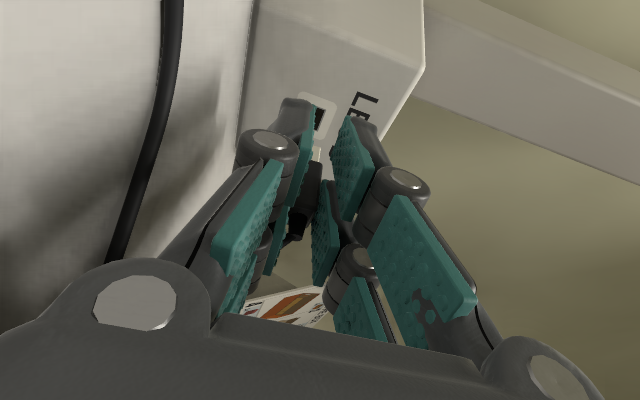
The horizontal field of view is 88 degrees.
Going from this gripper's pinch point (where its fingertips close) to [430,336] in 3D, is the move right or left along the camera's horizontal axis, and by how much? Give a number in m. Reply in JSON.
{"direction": "right", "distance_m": 0.024}

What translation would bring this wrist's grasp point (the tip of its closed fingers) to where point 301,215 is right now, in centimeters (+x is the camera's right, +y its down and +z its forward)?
(-0.5, 1.3, 1.2)

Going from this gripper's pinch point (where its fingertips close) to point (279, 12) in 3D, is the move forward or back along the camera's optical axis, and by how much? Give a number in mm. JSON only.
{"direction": "forward", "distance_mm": 19}

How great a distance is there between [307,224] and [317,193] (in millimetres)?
15

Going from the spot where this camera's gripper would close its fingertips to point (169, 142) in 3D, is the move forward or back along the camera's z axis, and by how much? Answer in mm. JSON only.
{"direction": "back", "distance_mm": 23}

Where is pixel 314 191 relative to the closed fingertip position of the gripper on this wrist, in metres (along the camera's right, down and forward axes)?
(0.000, 0.003, 0.015)

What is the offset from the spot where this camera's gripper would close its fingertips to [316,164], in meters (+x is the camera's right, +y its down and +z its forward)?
(0.001, -0.010, 0.024)

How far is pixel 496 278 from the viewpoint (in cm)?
77.1

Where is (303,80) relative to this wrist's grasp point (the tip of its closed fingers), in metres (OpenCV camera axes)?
(-0.006, -0.055, 0.042)

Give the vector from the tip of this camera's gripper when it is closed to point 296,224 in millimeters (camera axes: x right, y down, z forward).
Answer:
(-7, 16, 10)

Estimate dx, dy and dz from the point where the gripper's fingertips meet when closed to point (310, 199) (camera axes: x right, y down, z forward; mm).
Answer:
(-1, 6, 12)

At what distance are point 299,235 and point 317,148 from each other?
0.047 m

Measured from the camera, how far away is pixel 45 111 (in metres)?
0.052

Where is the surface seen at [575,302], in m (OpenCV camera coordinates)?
(0.606, 0.243, 0.790)

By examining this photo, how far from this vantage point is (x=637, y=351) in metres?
0.931

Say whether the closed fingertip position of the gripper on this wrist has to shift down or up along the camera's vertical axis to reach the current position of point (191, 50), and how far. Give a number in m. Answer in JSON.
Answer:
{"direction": "up", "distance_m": 0.038}

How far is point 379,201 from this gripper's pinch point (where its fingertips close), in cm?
4.3

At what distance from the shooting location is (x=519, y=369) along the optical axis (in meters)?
0.047

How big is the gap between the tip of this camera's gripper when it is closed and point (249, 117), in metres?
0.089
